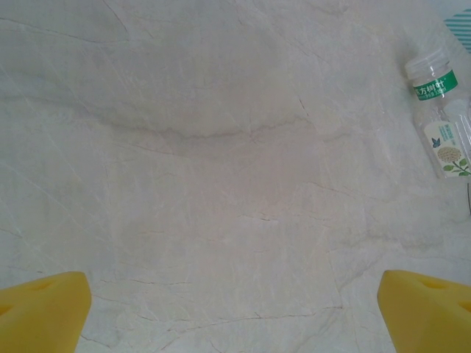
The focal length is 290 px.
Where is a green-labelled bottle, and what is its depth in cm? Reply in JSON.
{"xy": [441, 118], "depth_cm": 33.5}
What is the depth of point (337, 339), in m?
0.27
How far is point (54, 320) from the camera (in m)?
0.07
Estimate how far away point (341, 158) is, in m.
0.29
